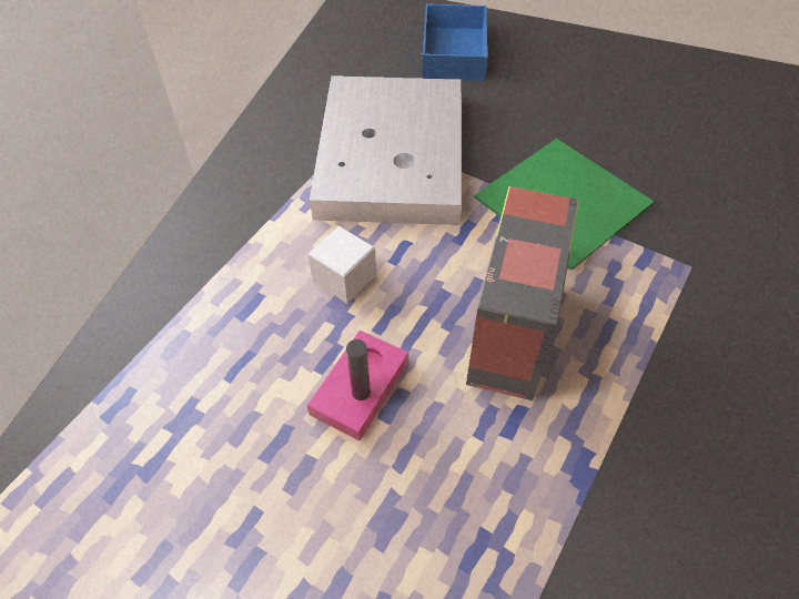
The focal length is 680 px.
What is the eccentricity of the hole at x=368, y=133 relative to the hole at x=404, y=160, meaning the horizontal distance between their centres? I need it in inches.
1.8
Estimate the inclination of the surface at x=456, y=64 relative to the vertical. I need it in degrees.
0
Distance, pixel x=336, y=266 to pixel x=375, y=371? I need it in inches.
3.1
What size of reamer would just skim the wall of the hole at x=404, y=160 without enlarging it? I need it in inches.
0.7
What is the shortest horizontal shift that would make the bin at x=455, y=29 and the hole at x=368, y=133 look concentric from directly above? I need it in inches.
6.6
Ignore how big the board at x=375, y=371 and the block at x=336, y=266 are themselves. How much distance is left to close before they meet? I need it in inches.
1.3
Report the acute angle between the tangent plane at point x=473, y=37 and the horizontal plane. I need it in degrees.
0
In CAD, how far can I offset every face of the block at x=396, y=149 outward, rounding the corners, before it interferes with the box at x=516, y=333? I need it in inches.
2.1
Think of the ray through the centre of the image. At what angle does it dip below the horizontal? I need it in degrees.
54
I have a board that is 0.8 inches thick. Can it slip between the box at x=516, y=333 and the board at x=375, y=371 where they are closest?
yep
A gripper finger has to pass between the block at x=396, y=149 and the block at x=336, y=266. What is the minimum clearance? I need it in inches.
1.4
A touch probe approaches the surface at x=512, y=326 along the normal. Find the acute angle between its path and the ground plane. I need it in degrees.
0
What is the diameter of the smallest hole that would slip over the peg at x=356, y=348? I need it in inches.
0.5
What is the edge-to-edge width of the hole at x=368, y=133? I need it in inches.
0.5
